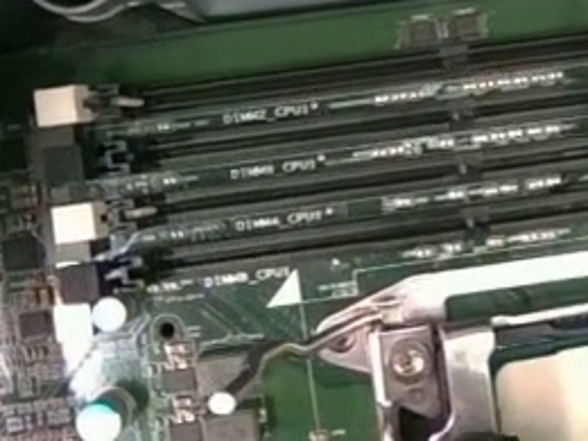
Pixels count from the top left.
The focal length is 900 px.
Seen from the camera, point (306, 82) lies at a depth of seventeen centimetres.
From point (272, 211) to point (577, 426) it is seven centimetres.
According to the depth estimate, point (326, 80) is seventeen centimetres from the camera.
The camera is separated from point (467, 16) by seventeen centimetres.
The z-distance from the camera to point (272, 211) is seventeen centimetres.
